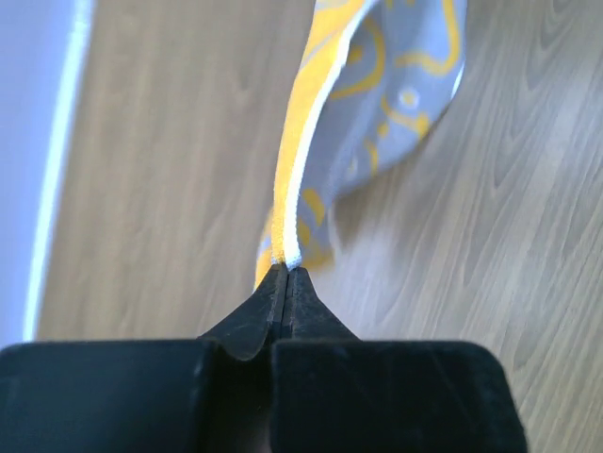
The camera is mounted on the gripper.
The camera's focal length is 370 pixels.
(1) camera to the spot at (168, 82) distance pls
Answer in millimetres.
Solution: Approximately 435 millimetres.
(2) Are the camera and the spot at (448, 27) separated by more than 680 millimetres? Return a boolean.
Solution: false
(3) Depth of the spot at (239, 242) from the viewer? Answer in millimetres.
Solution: The depth is 424 millimetres.
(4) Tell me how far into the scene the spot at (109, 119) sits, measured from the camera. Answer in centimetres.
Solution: Estimated at 46.5 centimetres.
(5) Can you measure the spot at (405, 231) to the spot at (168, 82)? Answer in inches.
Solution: Approximately 12.7 inches.
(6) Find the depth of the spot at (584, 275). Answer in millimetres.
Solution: 327 millimetres, roughly.
